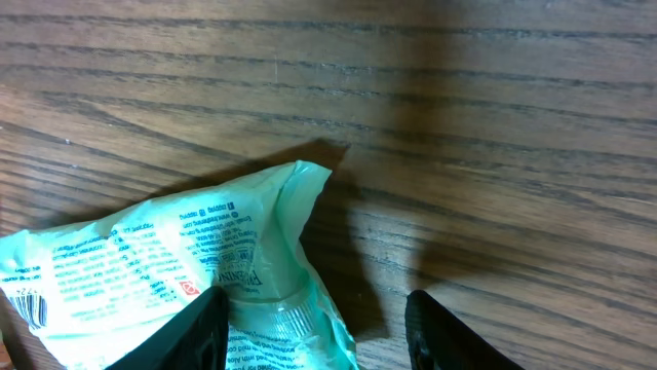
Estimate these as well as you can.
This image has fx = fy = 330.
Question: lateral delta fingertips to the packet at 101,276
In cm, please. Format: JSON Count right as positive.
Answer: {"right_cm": -7.2}

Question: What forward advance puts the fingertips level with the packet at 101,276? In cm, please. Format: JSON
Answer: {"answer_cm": 1.1}

